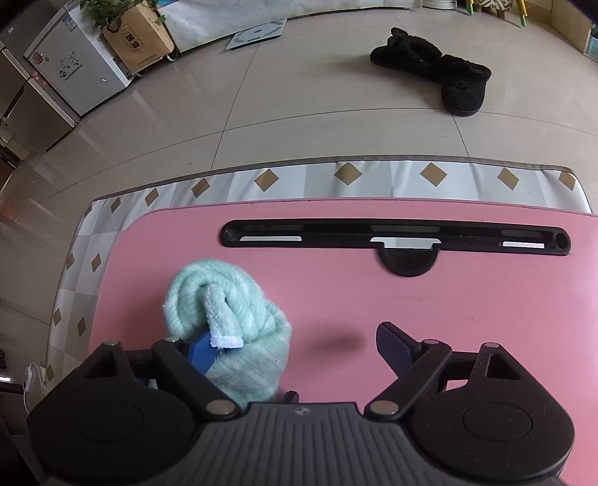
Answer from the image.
How far does the camera sit from the checked cloth at pixel (336,180) (centimetres)? Use a full sentence.
Answer:
The camera is separated from the checked cloth at pixel (336,180) by 52.3cm.
From where the camera stands, is pixel (73,363) or the towel at pixel (224,299) closer? Use a full sentence.
Answer:
Between pixel (73,363) and the towel at pixel (224,299), the one that comes first in depth is the towel at pixel (224,299).
Camera distance of pixel (200,80) (centimetres)? Tell me briefly.
Answer:
Pixel (200,80) lies at roughly 87.4cm from the camera.
distance from camera to pixel (441,169) (centimetres)? Tell me briefly.
Answer:
Measured from the camera, pixel (441,169) is 47.8cm away.
Distance from the towel at pixel (224,299) to the checked cloth at pixel (336,180) (centimetres)? Use a full sentence.
Answer:
The actual distance between the checked cloth at pixel (336,180) and the towel at pixel (224,299) is close to 44.8cm.
How far from the camera would you say pixel (507,108) is (centimetres)? Tell me briefly.
Answer:
The camera depth at pixel (507,108) is 50.5cm.
